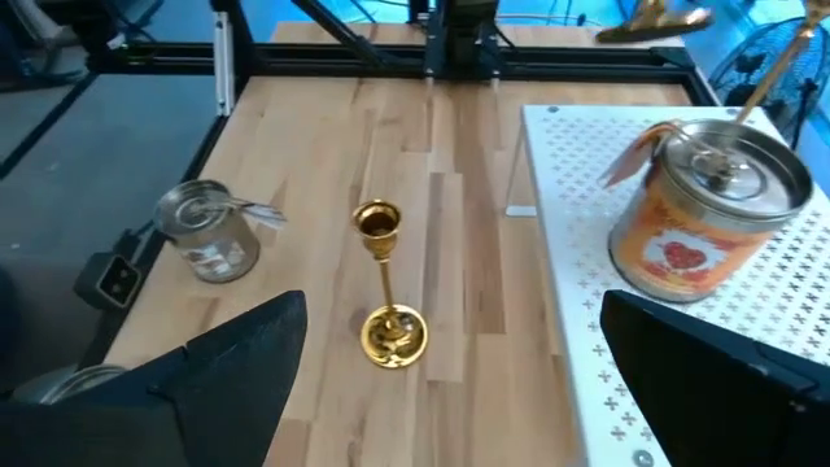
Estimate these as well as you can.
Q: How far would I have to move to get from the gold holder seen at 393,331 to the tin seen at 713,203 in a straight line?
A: 28.8 cm.
